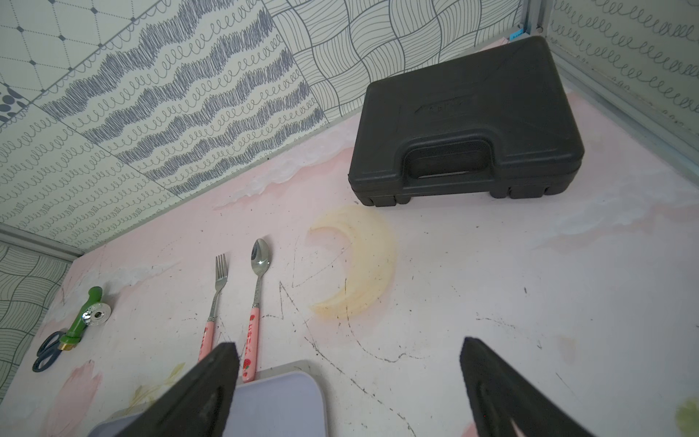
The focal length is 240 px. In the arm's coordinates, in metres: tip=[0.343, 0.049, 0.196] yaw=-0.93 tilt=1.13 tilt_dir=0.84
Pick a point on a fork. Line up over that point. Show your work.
Fork: pixel (222, 267)
Where the gripper would land: (421, 385)
Error right in the picture ≈ -0.304 m
Error up in the picture ≈ 0.159 m
Picture right, in the arm's axes = (cos(yaw), sin(yaw)) = (cos(-0.93), sin(-0.93)) = (0.598, -0.802)
Picture up, in the arm's axes = (-sin(yaw), cos(yaw)) = (0.802, 0.598)
Move = error right * picture right + error up * picture up = -0.304 * (0.598, -0.802) + 0.159 * (0.802, 0.598) = (-0.054, 0.339) m
New position = tip + move = (0.343, 0.049) + (-0.054, 0.339) = (0.289, 0.388) m
Length of the move = sqrt((-0.054)^2 + 0.339^2) = 0.343 m
Lined up before the move (within 0.02 m)? 0.343 >= 0.02, so no
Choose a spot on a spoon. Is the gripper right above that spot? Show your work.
Spoon: pixel (260, 249)
Where the gripper would land: (421, 385)
Error right in the picture ≈ -0.213 m
Error up in the picture ≈ 0.166 m
Picture right, in the arm's axes = (cos(yaw), sin(yaw)) = (cos(-0.93), sin(-0.93)) = (0.598, -0.802)
Picture up, in the arm's axes = (-sin(yaw), cos(yaw)) = (0.802, 0.598)
Move = error right * picture right + error up * picture up = -0.213 * (0.598, -0.802) + 0.166 * (0.802, 0.598) = (0.006, 0.270) m
New position = tip + move = (0.343, 0.049) + (0.006, 0.270) = (0.349, 0.319) m
Length of the move = sqrt(0.006^2 + 0.270^2) = 0.270 m
Lined up (within 0.02 m)? 0.270 >= 0.02, so no
